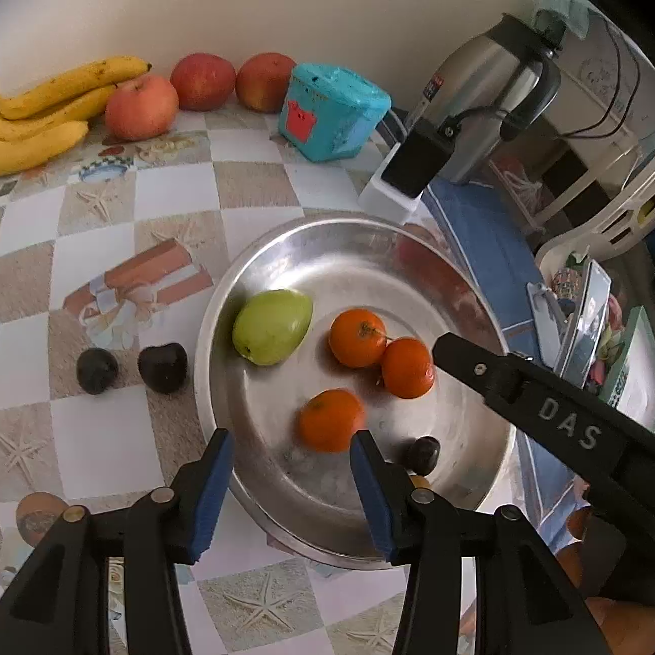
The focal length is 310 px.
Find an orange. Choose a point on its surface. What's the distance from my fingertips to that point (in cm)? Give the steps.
Where the fingertips would meet: pixel (288, 434), depth: about 13.1 cm
Orange: pixel (330, 419), depth: about 16.6 cm
Ahead = object depth - fingertip depth = 16.6 - 13.1 = 3.5 cm
Right of the fingertips: about 2.3 cm
Down from the fingertips: about 0.1 cm
Straight-line distance = sqrt(ahead^2 + right^2 + down^2) = sqrt(3.5^2 + 2.3^2 + 0.1^2) = 4.2 cm
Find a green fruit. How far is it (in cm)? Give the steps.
Pixel: (272, 326)
Edge pixels: (251, 362), (290, 289)
Apparent size = sqrt((290 - 251)^2 + (362 - 289)^2) = 83 px
Actual size: about 4.7 cm
Distance = focal length * actual size / apparent size = 310 * 4.7 / 83 = 17.6 cm
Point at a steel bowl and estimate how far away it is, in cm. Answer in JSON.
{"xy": [203, 363], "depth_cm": 15.1}
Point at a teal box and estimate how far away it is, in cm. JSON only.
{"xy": [332, 119], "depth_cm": 21.1}
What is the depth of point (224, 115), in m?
0.262
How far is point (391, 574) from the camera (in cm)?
16.9
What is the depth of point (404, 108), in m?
0.377
